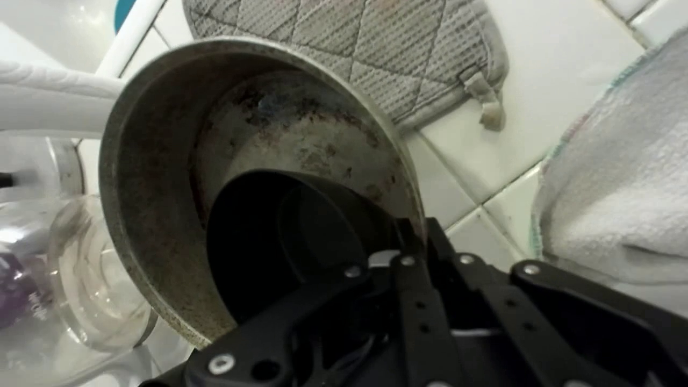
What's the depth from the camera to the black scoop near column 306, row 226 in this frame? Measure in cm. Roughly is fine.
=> 24 cm from the camera.
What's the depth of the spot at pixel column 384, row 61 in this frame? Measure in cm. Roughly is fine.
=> 24 cm from the camera.
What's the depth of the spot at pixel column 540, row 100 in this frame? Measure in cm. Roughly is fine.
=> 21 cm from the camera.
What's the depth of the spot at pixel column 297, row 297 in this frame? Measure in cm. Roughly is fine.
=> 11 cm from the camera.
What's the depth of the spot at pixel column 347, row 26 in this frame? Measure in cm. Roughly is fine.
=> 25 cm from the camera.
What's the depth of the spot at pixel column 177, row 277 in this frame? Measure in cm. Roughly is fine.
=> 23 cm from the camera.
